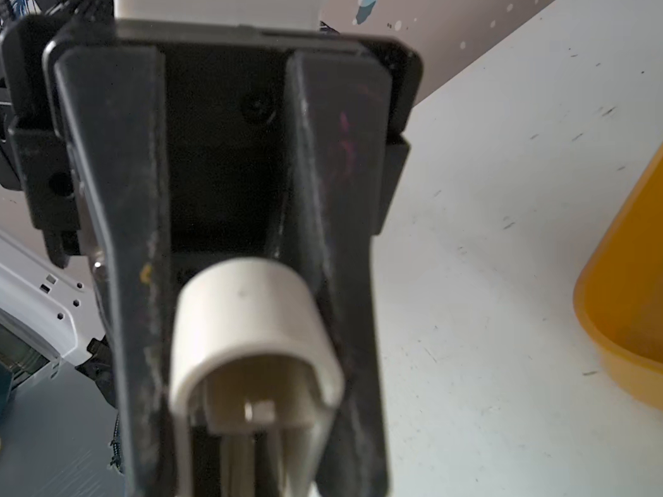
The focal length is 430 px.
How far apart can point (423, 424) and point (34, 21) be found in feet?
1.16

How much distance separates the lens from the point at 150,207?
62 millimetres

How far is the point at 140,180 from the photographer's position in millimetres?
64

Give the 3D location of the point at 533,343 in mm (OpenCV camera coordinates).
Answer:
(149, 71, 374)

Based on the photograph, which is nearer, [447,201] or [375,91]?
[375,91]

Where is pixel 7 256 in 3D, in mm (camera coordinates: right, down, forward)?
(-277, 4, 313)

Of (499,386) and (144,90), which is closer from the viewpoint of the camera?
(144,90)

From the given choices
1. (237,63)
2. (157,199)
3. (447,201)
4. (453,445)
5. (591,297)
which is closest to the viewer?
(157,199)

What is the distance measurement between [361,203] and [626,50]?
1.993 feet

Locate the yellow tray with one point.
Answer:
(618, 340)

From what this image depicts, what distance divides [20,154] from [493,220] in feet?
1.47

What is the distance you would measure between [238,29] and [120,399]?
0.270 feet

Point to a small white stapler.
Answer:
(249, 326)

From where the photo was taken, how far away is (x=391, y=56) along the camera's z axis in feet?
0.37

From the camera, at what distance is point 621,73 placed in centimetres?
54.9

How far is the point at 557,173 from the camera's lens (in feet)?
1.60

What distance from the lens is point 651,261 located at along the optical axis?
0.37 meters

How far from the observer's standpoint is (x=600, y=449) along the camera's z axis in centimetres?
30.9

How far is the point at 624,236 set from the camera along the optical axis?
0.34 meters
